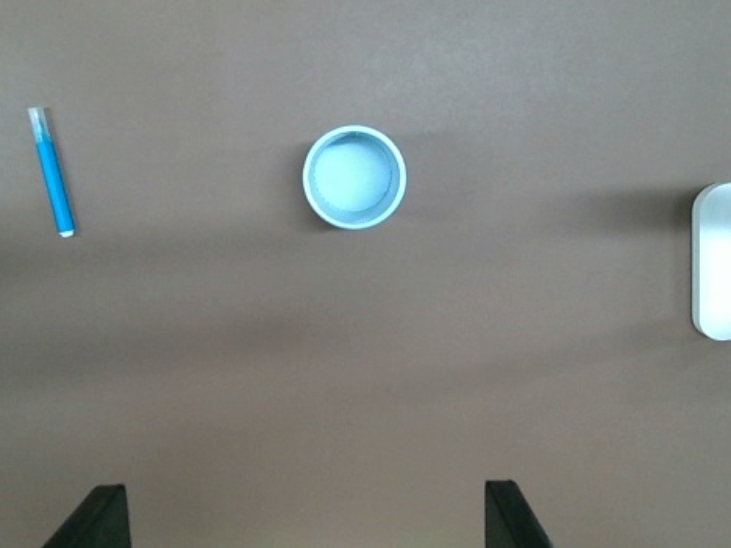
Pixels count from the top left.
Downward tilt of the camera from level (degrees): 77
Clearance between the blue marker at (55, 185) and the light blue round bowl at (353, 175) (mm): 251
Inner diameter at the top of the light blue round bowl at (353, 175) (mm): 82
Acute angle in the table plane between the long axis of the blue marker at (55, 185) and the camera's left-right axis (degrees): 80
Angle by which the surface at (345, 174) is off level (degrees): 9
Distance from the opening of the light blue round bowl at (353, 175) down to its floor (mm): 85
